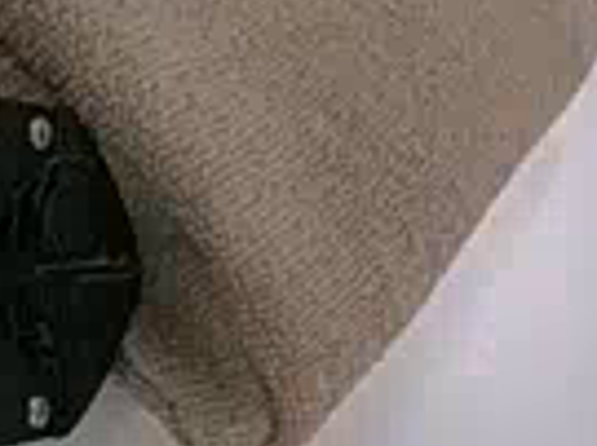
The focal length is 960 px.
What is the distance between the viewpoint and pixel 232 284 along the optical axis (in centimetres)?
20.8

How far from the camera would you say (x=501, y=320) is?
0.279 meters

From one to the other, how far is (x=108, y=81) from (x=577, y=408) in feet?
0.562

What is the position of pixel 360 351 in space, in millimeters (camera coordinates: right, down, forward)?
(15, 30, 224)

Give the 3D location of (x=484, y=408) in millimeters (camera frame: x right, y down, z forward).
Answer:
(53, 53, 266)

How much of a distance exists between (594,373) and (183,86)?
0.163 meters

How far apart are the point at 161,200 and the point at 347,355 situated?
0.054m

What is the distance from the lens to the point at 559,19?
306 millimetres

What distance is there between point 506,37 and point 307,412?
0.137 meters

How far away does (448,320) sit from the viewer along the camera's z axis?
26.7cm

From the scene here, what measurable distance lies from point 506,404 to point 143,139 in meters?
0.131

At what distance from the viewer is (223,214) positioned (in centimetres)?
20.9

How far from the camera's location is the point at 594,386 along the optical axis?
0.962ft

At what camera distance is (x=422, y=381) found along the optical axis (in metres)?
0.255

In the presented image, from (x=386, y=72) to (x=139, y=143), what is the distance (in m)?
0.076

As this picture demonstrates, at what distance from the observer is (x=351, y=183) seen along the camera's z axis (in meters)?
0.236

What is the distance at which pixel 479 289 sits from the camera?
0.277 metres

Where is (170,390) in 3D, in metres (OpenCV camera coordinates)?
(-0.026, 0.036, 0.211)
